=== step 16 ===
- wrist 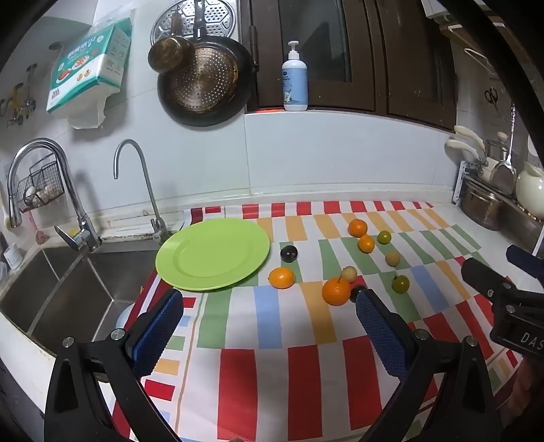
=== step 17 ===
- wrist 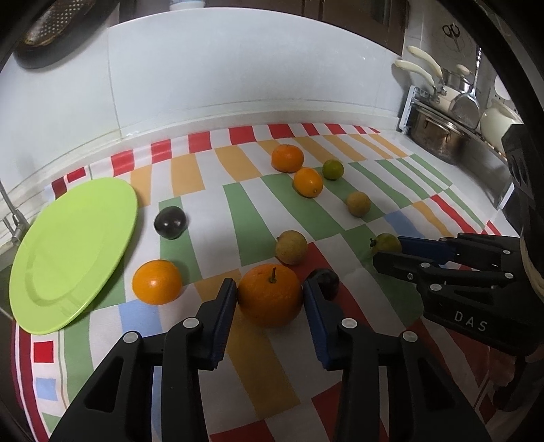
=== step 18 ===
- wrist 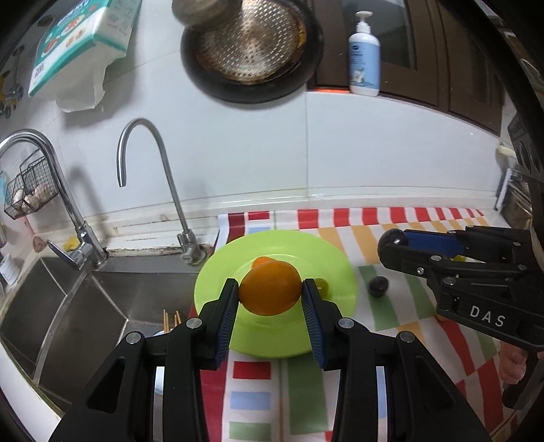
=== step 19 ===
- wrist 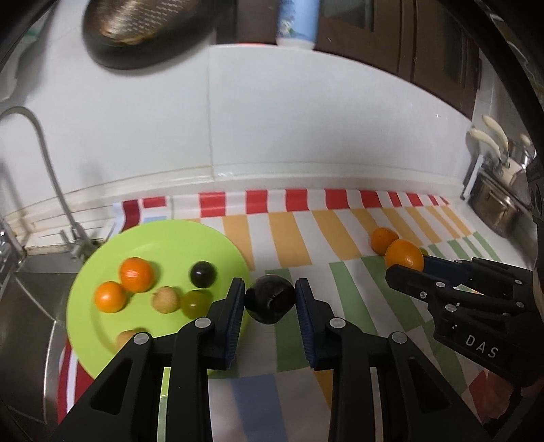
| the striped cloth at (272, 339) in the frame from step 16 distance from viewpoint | 9.2 inches |
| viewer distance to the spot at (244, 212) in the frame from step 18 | 16.1 inches |
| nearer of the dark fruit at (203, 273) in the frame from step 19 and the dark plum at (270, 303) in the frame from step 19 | the dark plum |
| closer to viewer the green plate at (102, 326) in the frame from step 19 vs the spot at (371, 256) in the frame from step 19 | the green plate at (102, 326) in the frame from step 19 |
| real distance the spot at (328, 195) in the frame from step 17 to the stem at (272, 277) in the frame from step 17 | 6.3 inches |
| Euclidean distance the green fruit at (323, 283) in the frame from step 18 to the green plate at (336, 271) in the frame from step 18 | 1.5 inches |
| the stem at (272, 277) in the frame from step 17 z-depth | 4.5 inches |
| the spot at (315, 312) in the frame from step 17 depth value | 3.7 inches |
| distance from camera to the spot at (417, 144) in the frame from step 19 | 13.3 inches |
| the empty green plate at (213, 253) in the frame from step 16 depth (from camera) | 15.3 inches |
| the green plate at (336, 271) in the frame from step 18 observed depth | 11.2 inches |
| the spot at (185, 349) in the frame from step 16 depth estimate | 8.7 inches |
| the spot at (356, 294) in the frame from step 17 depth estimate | 6.0 inches |
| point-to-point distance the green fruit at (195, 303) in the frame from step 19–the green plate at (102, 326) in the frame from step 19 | 4.6 inches |
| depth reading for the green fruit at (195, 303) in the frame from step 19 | 6.5 inches |
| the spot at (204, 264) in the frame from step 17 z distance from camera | 6.4 inches |
